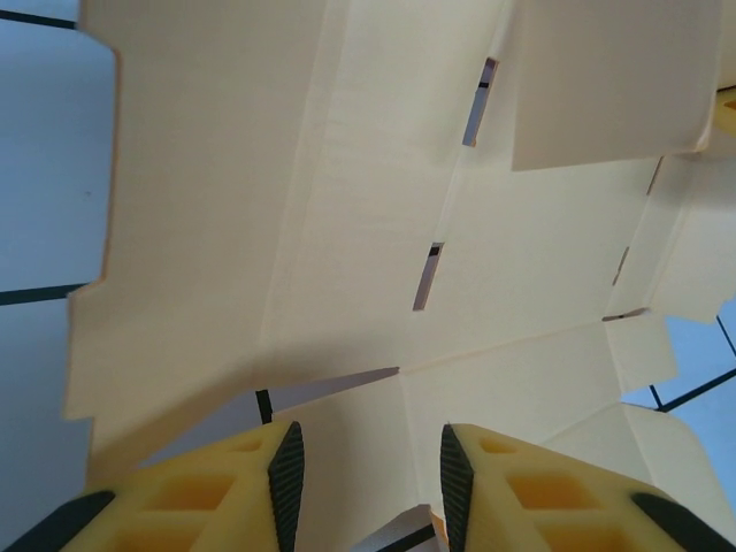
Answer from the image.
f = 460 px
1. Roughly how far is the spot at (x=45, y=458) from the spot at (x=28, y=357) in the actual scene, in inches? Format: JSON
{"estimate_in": 1.1}
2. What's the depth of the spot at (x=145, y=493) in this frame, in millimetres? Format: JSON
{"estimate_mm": 65}
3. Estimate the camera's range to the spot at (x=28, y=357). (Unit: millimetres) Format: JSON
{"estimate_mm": 121}
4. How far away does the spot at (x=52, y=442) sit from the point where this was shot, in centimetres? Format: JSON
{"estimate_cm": 11.7}
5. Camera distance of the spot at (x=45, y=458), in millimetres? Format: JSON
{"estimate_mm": 115}
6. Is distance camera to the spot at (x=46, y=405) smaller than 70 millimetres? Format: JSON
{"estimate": false}
